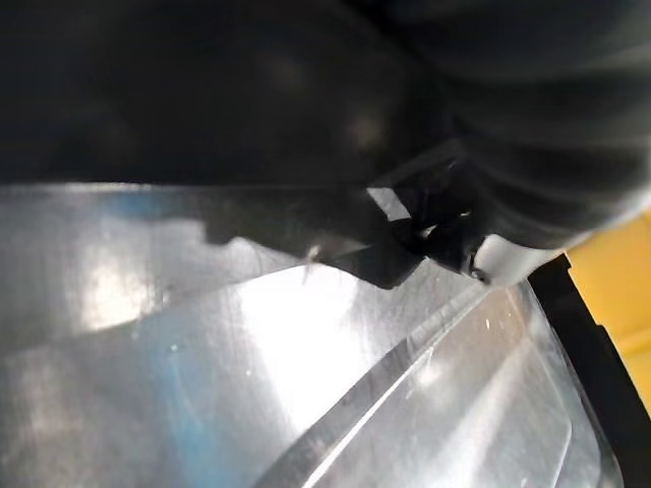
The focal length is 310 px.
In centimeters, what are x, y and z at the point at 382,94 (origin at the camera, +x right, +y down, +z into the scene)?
(1.0, -3.4, 6.7)

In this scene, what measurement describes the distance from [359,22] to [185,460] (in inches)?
3.42

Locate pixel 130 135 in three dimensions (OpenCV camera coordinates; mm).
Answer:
(-42, -24, 63)

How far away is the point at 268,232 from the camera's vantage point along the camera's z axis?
0.097m

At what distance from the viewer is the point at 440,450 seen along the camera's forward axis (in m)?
0.107

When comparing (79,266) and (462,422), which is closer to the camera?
(79,266)

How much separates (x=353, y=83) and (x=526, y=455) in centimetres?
16.6

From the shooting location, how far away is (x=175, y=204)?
8.2 cm

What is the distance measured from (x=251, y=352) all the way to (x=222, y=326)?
0.010 metres

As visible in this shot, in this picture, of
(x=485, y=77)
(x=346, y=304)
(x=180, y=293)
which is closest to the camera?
(x=485, y=77)

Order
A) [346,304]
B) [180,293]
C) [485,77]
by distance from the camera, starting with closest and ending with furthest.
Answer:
1. [485,77]
2. [180,293]
3. [346,304]

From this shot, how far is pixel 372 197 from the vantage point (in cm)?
11.9

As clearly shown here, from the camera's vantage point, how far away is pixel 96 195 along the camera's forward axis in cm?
7.3

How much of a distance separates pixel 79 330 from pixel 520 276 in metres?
0.120

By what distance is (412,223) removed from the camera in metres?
0.126

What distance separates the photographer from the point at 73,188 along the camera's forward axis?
7.1cm

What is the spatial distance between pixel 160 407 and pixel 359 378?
5.5 cm

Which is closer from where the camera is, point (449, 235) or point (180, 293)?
point (180, 293)

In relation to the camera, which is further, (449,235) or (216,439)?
(449,235)

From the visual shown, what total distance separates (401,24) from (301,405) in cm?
8.6

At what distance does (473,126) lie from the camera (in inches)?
2.54

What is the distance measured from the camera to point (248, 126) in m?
0.073

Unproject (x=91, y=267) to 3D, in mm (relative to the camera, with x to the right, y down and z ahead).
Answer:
(-56, 3, 70)
